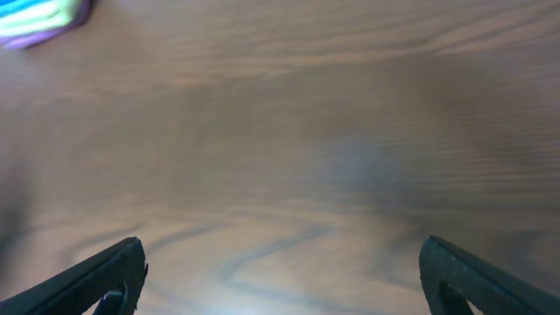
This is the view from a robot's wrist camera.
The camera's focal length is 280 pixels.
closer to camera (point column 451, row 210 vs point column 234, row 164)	point column 451, row 210
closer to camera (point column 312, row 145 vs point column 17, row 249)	point column 312, row 145
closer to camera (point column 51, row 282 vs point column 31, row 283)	point column 51, row 282
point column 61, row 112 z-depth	41.1 cm
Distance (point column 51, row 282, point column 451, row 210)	26.2 cm
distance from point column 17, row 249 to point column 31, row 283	5.2 cm
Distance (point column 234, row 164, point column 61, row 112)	30.0 cm
